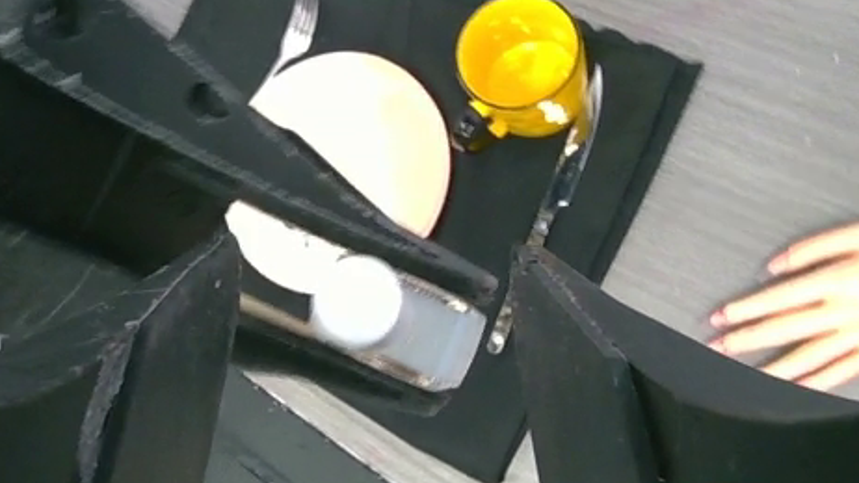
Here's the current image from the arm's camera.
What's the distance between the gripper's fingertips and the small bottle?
0.017 m.
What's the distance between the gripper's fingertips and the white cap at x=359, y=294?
0.011 m.
